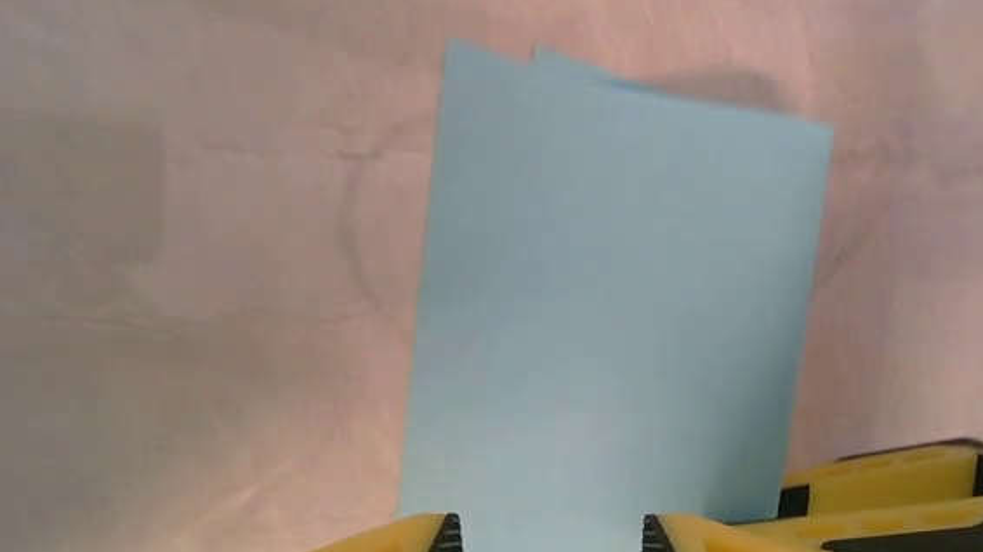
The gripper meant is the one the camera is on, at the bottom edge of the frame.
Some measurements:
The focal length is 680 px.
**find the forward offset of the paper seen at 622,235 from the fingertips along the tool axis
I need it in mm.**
Roughly 73 mm.

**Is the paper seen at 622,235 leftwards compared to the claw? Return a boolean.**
false

